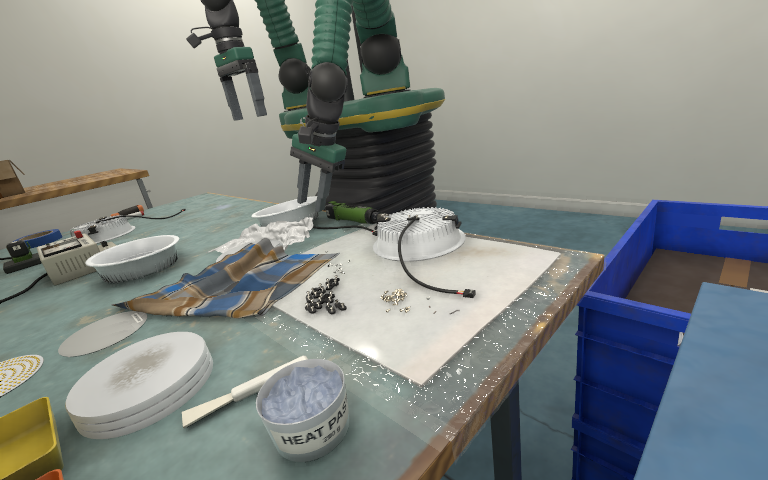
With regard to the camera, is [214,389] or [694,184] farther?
[694,184]

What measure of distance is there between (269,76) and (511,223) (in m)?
2.14

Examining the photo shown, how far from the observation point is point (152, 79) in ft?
7.49

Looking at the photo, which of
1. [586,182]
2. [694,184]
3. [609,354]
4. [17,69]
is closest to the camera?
[609,354]

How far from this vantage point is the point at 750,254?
0.94 meters

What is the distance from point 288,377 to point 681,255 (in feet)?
3.72

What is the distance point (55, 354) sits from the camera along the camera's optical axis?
0.50 metres

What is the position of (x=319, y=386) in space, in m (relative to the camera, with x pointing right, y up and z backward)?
(-0.055, -0.125, -0.315)

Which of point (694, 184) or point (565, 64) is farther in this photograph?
point (565, 64)

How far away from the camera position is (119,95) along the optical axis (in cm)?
217.9

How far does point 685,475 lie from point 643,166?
2.70 meters

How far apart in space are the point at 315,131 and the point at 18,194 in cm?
130.9

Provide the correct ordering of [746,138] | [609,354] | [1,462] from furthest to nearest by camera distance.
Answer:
[746,138] > [609,354] > [1,462]

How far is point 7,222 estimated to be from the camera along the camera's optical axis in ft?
3.97

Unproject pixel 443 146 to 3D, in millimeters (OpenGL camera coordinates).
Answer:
(551, 866, -3419)

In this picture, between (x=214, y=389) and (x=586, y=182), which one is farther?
(x=586, y=182)

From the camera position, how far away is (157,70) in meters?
2.29

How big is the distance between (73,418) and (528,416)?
119.6 cm

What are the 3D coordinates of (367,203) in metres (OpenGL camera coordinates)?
(-0.051, 0.112, -1.137)

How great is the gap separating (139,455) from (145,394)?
5.5cm

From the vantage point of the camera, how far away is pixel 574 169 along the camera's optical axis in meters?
2.69

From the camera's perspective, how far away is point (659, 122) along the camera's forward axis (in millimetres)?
2257

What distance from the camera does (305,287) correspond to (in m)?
0.56
